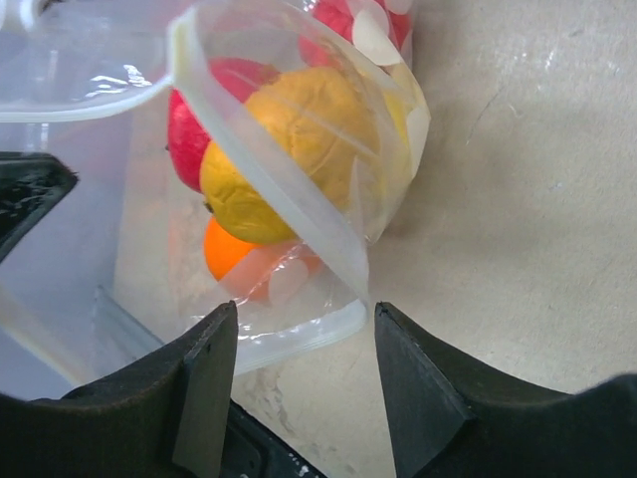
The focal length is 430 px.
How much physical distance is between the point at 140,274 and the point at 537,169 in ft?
1.537

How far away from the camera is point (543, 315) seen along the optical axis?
0.226m

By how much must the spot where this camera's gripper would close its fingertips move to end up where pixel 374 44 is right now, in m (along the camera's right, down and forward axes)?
(0.029, -0.114, 0.044)

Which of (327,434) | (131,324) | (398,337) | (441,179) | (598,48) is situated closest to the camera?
(398,337)

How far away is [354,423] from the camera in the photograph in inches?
12.10

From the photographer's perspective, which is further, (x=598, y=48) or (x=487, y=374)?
(x=598, y=48)

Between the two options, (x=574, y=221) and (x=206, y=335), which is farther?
(x=574, y=221)

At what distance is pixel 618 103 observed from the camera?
0.206 metres

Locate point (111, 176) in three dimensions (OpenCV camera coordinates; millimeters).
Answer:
(-281, -84, 581)

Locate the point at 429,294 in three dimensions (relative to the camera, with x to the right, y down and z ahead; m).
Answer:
(0.069, 0.035, 0.271)

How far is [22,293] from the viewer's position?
539mm

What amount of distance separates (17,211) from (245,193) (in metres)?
0.081

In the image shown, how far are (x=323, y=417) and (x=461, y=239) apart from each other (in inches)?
6.77

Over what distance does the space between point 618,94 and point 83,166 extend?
567 millimetres

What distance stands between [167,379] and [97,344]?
2.098ft

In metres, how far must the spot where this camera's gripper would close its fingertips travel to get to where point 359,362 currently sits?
0.171

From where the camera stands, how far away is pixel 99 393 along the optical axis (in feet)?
0.237

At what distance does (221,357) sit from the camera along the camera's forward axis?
11.4cm

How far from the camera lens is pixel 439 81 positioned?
10.63 inches

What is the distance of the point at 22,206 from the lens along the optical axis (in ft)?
0.498

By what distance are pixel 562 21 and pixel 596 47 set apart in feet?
0.077

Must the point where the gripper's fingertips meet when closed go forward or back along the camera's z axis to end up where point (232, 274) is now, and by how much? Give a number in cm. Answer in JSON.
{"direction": "forward", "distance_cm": 8.6}

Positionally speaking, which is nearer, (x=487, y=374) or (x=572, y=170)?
(x=487, y=374)

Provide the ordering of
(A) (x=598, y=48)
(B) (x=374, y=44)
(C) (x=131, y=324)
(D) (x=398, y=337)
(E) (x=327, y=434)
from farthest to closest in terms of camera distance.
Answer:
1. (C) (x=131, y=324)
2. (E) (x=327, y=434)
3. (A) (x=598, y=48)
4. (B) (x=374, y=44)
5. (D) (x=398, y=337)

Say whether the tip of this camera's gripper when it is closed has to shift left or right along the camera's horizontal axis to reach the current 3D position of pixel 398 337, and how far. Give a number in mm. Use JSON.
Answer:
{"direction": "right", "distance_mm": 25}

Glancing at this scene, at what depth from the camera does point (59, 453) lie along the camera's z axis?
4.6 cm

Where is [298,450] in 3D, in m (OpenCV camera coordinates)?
(-0.017, 0.171, 0.345)
